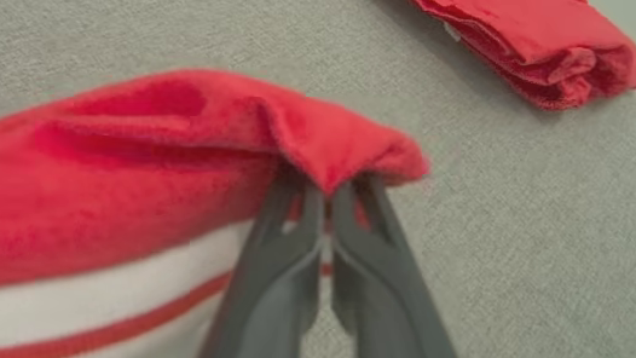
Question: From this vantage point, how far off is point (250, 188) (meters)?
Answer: around 0.115 meters

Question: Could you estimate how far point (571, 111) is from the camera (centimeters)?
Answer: around 35.9 centimeters

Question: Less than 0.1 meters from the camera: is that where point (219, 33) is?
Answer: no

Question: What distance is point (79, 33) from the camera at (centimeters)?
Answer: around 24.4 centimeters

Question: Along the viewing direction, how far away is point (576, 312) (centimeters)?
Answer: around 26.2 centimeters

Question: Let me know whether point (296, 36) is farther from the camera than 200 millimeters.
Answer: yes

